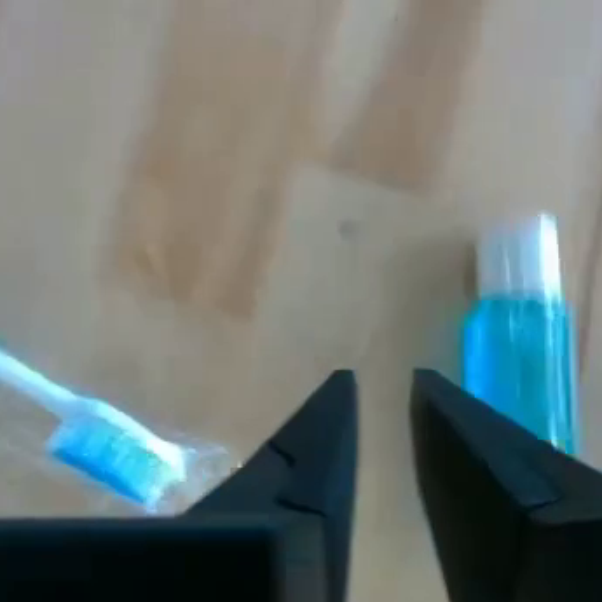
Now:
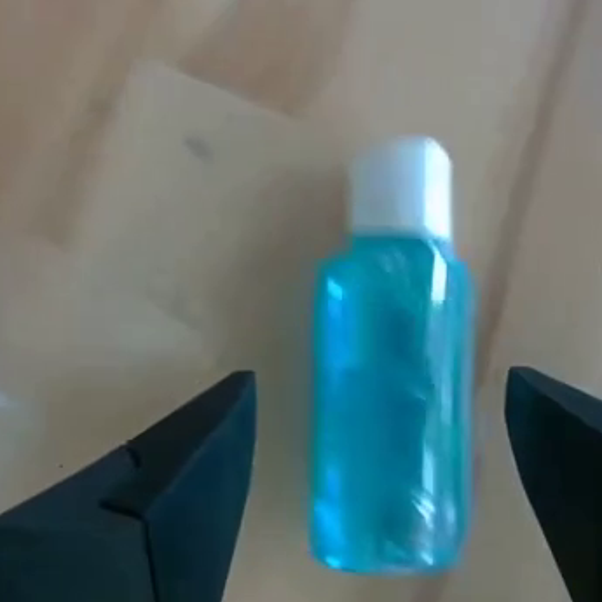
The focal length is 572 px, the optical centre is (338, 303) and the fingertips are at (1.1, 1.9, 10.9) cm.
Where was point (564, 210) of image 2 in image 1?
out of view
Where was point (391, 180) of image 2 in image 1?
[522, 255]
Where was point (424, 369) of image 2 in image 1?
[545, 403]
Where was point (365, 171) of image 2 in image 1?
[494, 246]
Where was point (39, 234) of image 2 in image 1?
[233, 312]
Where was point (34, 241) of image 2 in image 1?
[229, 319]
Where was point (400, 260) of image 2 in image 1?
[523, 315]
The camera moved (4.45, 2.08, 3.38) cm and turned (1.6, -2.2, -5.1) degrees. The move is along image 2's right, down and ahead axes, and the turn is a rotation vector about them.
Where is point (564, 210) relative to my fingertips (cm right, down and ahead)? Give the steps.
Same point in image 1: out of view, so can't triangulate
Depth ~ 14.9 cm
Right of the camera = (x - centre x) * depth / focal length = (564 - 338) * 14.9 / 572 = 5.9 cm
Down from the camera = (y - centre y) * depth / focal length = (210 - 303) * 14.9 / 572 = -2.4 cm
Offset = (right, down, depth) - fingertips = (5.9, -2.4, 14.9) - (1.1, 1.9, 10.9) = (4.8, -4.3, 4.0) cm
Is that point where the fingertips would close? no
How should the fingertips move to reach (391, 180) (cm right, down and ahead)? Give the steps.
Same point in image 1: (522, 255)
Lens distortion: small
Corrected for the turn = (522, 255) rotated by (-1.6, 2.2, 5.1) degrees = (549, 288)
Disparity in x = 549 - 391 = 158 px
Pixels from centre = 549 - 338 = 211 px
Depth = (focal length * move right - pixels from centre * move ahead) / disparity = (572 * 4.45 - 211 * 3.38) / 158 = (2545.4 - 713.18) / 158 = 1832.22 / 158 = 11.6 cm
Right of the camera = (x - centre x) * depth / focal length = (391 - 338) * 11.6 / 572 = 1.1 cm
Down from the camera = (y - centre y) * depth / focal length = (180 - 303) * 11.6 / 572 = -2.5 cm
Offset = (right, down, depth) - fingertips = (1.1, -2.5, 11.6) - (1.1, 1.9, 10.9) = (0.0, -4.4, 0.7) cm
Is that point where the fingertips would close? no
